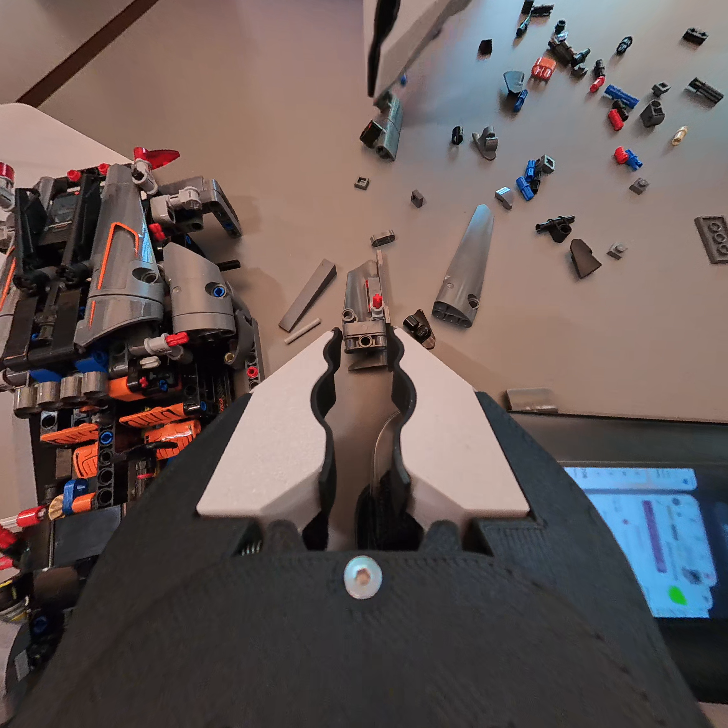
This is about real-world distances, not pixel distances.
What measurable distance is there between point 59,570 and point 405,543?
0.131 metres

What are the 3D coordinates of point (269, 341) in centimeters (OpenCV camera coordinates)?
(-5.5, -1.3, 18.1)

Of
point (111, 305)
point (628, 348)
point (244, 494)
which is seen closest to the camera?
point (244, 494)

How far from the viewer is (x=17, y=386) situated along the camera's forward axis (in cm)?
13.0

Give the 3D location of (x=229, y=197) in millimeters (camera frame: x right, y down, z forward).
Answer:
(-91, -113, 209)

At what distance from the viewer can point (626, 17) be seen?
0.806 feet

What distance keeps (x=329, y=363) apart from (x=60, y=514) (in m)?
0.137

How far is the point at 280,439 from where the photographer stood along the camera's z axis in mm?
78

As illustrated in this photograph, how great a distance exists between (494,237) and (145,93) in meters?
0.284

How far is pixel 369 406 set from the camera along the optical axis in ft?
0.555

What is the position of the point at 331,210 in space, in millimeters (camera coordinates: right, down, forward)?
(-21, -102, 205)

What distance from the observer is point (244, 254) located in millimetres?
197

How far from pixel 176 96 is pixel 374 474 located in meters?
0.309

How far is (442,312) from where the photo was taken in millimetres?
174

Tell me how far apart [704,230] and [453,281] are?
0.164m

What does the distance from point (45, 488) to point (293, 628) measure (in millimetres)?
173

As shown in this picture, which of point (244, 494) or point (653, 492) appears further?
point (653, 492)

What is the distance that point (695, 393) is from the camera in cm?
16.6

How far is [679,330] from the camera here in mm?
176

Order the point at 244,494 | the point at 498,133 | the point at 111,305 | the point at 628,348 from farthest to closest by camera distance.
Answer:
1. the point at 498,133
2. the point at 628,348
3. the point at 111,305
4. the point at 244,494

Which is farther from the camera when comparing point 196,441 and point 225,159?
point 225,159

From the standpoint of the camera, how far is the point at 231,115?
22.9cm

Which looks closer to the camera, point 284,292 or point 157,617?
point 157,617
